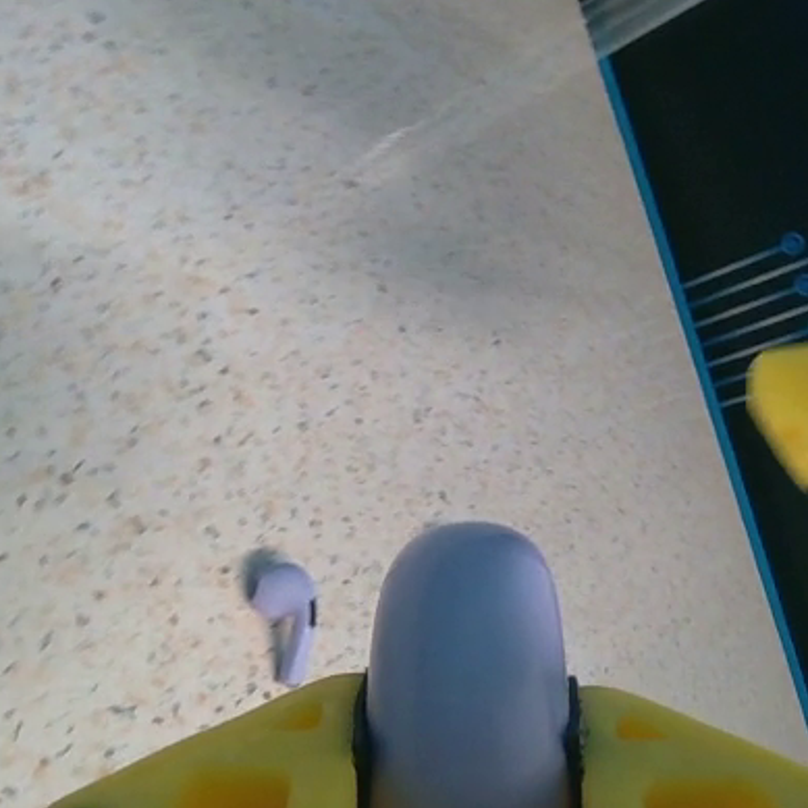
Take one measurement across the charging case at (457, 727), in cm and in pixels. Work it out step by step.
True size ≈ 2.0 cm
Edge pixels: (361, 729), (573, 725)
Size in pixels = √((573 - 361)² + (729 - 725)²) = 212 px
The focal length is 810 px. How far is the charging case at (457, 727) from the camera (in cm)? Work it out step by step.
Distance from the camera = focal length × true size / size in pixels = 810 × 2.0 / 212 = 7.6 cm
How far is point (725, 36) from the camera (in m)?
0.691
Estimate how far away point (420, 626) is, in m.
0.077
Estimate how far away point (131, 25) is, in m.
0.247
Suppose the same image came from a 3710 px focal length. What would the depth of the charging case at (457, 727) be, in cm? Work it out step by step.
Distance from the camera = focal length × true size / size in pixels = 3710 × 2.0 / 212 = 35.0 cm
